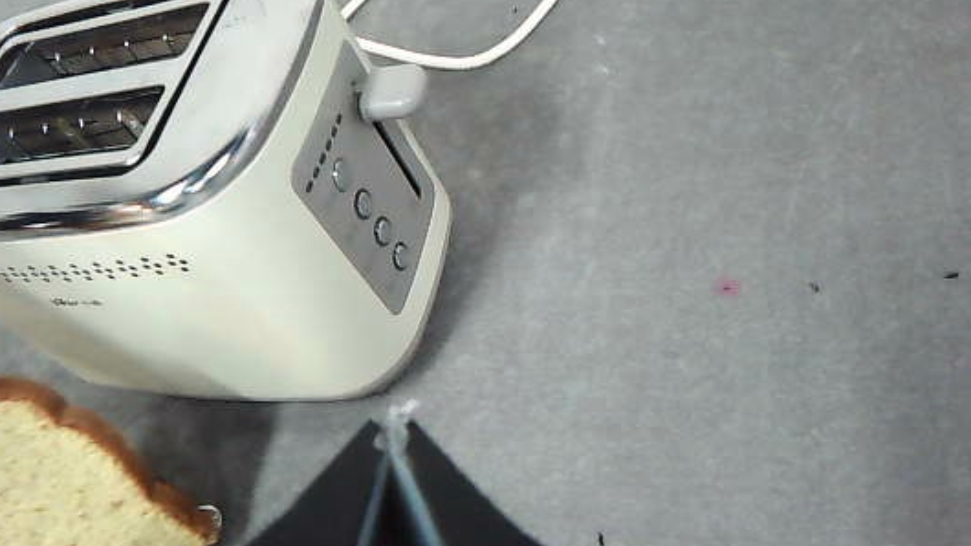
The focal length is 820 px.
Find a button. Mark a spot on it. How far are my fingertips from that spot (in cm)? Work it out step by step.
Where the fingertips would meet: at (407, 475), depth: about 12.3 cm
Button: at (391, 90), depth: about 36.0 cm
Ahead = object depth - fingertip depth = 36.0 - 12.3 = 23.7 cm
Right of the fingertips: about -0.5 cm
Down from the fingertips: about -11.1 cm
Straight-line distance = sqrt(ahead^2 + right^2 + down^2) = sqrt(23.7^2 + (-0.5)^2 + (-11.1)^2) = 26.2 cm
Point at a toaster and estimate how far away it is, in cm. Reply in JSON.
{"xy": [169, 226], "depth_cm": 31.5}
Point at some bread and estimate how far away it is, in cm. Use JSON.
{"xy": [11, 497], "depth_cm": 34.1}
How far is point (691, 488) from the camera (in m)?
0.348
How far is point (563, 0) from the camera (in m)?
0.552
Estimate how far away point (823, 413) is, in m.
0.343
